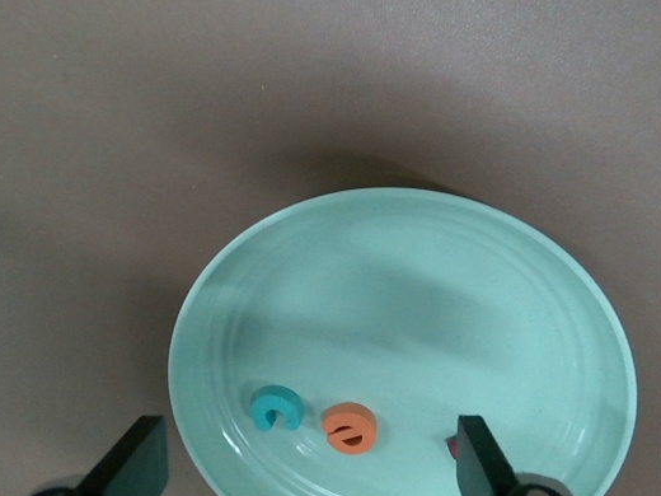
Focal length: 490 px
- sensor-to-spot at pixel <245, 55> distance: 19.6 cm
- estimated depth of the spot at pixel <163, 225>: 22.7 cm
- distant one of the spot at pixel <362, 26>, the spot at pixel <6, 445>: The spot at pixel <6, 445>
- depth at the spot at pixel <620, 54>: 17.5 cm
